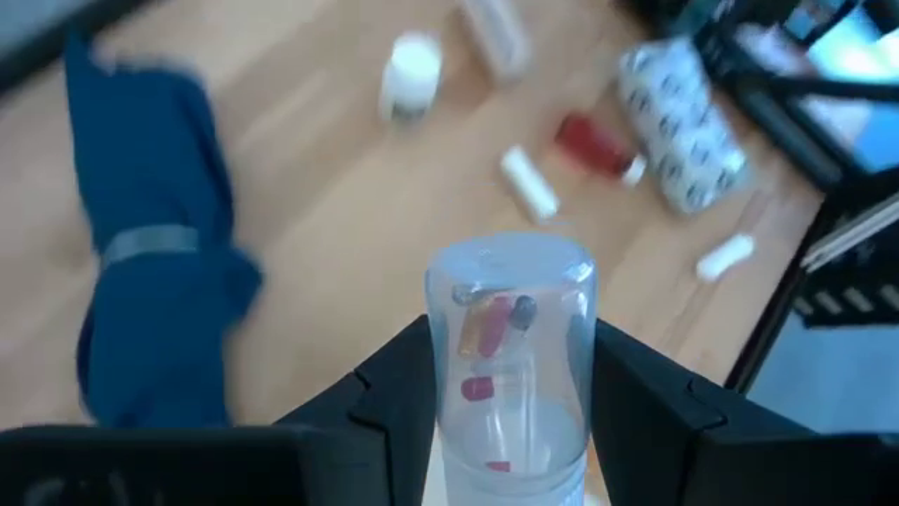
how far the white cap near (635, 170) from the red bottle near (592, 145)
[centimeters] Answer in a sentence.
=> In the real scene, the white cap near (635, 170) and the red bottle near (592, 145) are separated by 5.8cm, point to point.
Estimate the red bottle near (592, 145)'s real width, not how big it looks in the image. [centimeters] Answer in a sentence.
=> Side to side, the width of the red bottle near (592, 145) is about 4.0cm.
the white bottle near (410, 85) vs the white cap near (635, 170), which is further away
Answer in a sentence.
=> Of the white bottle near (410, 85) and the white cap near (635, 170), the camera is farther from the white cap.
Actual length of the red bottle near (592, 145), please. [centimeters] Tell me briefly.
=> Physically, the red bottle near (592, 145) is about 10.7cm in length.
